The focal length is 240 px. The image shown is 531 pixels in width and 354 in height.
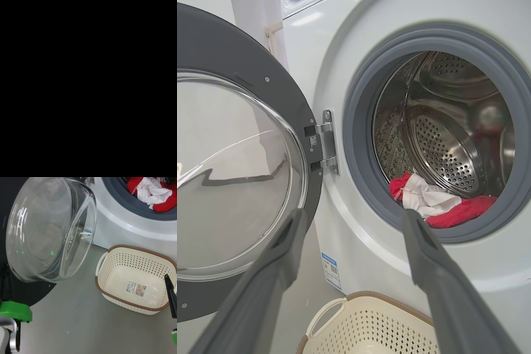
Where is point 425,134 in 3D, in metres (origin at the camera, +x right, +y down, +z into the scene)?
(0.214, -0.131, 0.739)

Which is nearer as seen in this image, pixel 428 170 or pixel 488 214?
pixel 488 214

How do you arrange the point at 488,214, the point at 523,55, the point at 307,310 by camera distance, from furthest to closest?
1. the point at 307,310
2. the point at 488,214
3. the point at 523,55

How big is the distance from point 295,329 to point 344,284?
0.162m

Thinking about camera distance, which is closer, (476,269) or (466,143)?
(476,269)

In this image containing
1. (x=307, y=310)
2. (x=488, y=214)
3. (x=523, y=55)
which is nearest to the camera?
(x=523, y=55)

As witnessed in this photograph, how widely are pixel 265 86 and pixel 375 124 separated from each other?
233mm

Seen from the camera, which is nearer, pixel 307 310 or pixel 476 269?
pixel 476 269

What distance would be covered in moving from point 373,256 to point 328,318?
15.4 centimetres

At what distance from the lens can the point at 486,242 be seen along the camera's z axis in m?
0.354

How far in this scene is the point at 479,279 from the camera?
0.373m

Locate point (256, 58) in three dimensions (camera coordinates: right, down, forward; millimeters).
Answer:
(-158, -192, 379)

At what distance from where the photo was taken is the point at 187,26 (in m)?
0.312

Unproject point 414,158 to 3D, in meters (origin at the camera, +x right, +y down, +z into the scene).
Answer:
(0.187, -0.058, 0.765)

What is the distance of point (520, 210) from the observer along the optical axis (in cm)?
30.9

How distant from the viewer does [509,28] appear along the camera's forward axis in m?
0.249

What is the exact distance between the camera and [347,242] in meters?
0.564

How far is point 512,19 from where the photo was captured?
24.5 centimetres

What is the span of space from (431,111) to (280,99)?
0.455 metres

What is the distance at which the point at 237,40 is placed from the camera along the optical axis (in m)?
0.355

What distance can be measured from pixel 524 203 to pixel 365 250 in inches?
12.51

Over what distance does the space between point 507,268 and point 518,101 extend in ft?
0.738

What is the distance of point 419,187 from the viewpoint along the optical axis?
1.566ft
